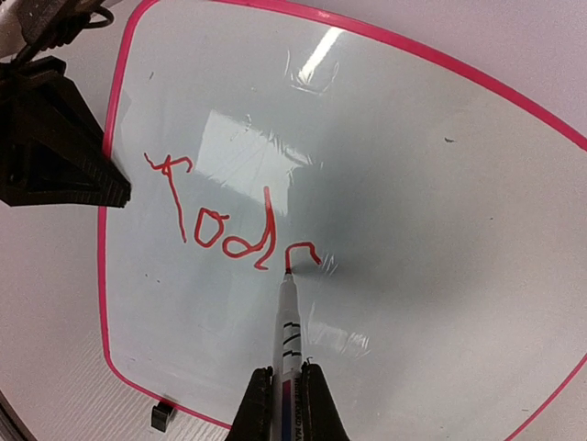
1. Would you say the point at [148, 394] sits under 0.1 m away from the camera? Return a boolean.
false
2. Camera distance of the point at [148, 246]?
17.6 cm
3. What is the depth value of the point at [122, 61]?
14.7 cm
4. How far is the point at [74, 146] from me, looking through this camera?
13.9 cm
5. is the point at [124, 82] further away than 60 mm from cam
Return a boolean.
true
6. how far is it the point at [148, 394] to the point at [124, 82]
23.5 cm
